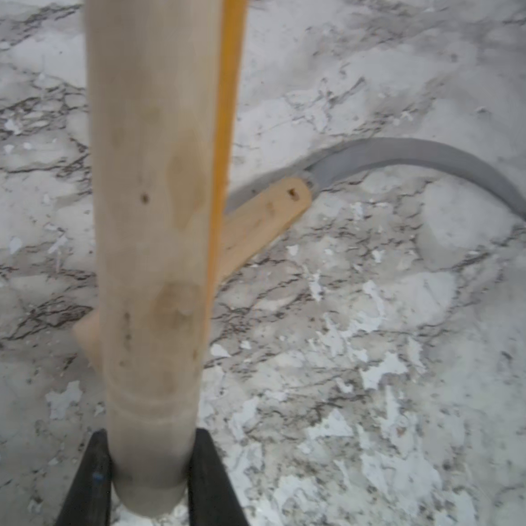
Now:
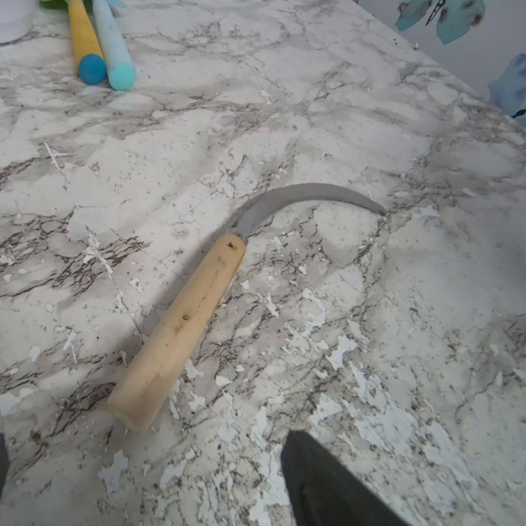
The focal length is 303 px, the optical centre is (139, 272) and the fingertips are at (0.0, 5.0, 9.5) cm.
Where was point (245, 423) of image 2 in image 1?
[227, 406]
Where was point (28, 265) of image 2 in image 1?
[35, 141]
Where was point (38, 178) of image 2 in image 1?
[79, 33]
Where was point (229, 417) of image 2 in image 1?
[211, 393]
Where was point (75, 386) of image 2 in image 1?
[49, 297]
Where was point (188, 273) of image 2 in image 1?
[222, 212]
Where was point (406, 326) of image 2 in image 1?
[486, 372]
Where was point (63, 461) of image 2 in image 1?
[13, 369]
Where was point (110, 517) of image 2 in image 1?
[45, 442]
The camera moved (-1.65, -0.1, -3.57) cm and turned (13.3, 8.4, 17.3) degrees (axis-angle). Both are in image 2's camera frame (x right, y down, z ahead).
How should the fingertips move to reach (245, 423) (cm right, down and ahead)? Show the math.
In image 1: (227, 406)
Lens distortion: small
With the camera's turn undone = (227, 406) rotated by (-13.3, -8.4, -17.3) degrees = (239, 461)
Shift in y = 461 − 423 = 38 px
Pixels from centre = 461 − 272 = 189 px
Depth = (focal length × move down − pixels from centre × move ahead) / shift = (303 × (-0.1) − 189 × (-3.57)) / 38 = (-30.3 − (-674.73)) / 38 = 644.43 / 38 = 17.0 cm
Right of the camera ≈ 5.9 cm
Down from the camera ≈ 7.9 cm
Offset = (right, down, depth) − fingertips = (5.9, 7.9, 17.0) − (0.0, 5.0, 9.5) = (5.9, 2.9, 7.5) cm
If I closed now, would that point be between the fingertips? no
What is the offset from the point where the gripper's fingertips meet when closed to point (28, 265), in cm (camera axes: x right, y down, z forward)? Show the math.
In image 1: (35, 141)
Lens distortion: small
With the camera's turn undone = (35, 141) rotated by (-13.3, -8.4, -17.3) degrees = (-34, 254)
Shift in x = -34 − 28 = -62 px
Pixels from centre = -34 − 139 = -173 px
Depth = (focal length × move right − pixels from centre × move ahead) / shift = (303 × (-1.65) − (-173) × (-3.57)) / (-62) = (-499.95 − 617.61) / (-62) = -1117.56 / (-62) = 18.0 cm
Right of the camera = (x − centre x) × depth / focal length = (28 − 139) × 18.0 / 303 = -6.6 cm
Down from the camera = (y − centre y) × depth / focal length = (265 − 272) × 18.0 / 303 = -0.4 cm
Offset = (right, down, depth) − fingertips = (-6.6, -0.4, 18.0) − (0.0, 5.0, 9.5) = (-6.6, -5.4, 8.5) cm
If I closed now, would that point be between the fingertips? no
